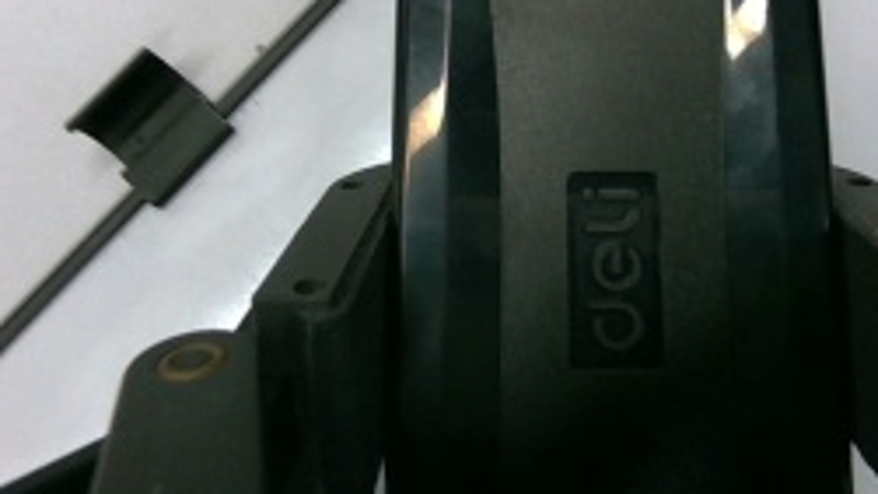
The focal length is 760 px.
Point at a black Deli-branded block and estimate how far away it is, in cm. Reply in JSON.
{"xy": [620, 401], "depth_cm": 7.5}
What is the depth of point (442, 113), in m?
0.08
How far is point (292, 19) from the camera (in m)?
0.12
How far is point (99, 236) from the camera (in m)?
0.12
